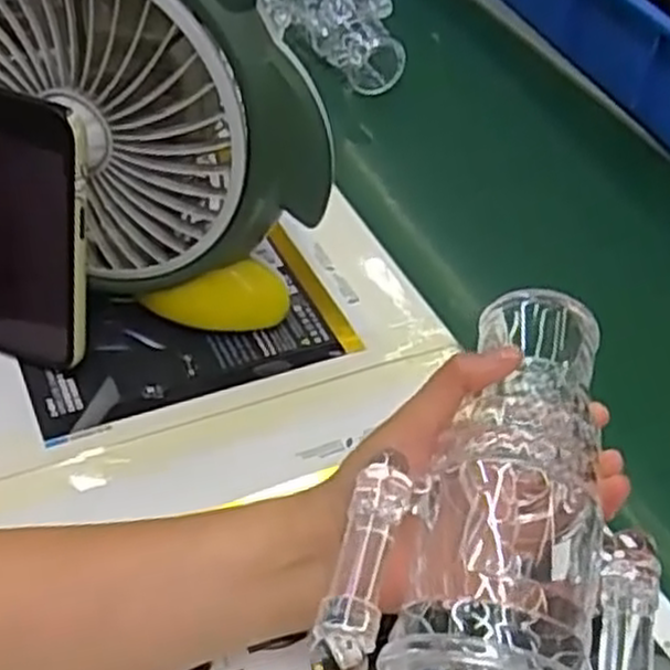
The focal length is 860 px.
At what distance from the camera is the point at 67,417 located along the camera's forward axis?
47.7cm

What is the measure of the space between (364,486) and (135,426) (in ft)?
0.61

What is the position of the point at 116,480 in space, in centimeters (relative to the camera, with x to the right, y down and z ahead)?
(-11.6, 7.8, 45.4)

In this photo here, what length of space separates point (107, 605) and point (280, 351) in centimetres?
22.6

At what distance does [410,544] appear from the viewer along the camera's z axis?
0.34 metres

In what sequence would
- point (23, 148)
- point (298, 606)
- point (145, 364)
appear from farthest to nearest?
point (145, 364)
point (23, 148)
point (298, 606)

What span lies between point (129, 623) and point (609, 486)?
20.2 cm

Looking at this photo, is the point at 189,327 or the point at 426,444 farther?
the point at 189,327

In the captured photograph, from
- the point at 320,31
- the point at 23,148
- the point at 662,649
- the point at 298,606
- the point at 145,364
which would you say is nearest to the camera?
the point at 298,606

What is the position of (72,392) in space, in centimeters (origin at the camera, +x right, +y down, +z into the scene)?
(-14.9, 3.4, 49.0)

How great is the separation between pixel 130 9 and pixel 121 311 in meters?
0.18

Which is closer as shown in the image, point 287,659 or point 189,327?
point 287,659

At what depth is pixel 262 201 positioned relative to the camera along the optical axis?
48.8 cm

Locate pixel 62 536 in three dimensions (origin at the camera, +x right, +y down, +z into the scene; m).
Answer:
(-0.114, 0.085, 0.355)

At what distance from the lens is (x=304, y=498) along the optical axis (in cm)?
36.5

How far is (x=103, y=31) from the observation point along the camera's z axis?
0.45 m

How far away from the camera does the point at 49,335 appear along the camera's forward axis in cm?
59.2

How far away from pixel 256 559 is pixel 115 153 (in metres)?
0.24

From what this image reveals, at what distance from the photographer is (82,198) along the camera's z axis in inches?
17.63

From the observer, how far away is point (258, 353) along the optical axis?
0.53 m

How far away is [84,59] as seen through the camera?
1.525 feet

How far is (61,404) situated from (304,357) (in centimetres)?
14.3

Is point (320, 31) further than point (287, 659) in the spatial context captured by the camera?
Yes
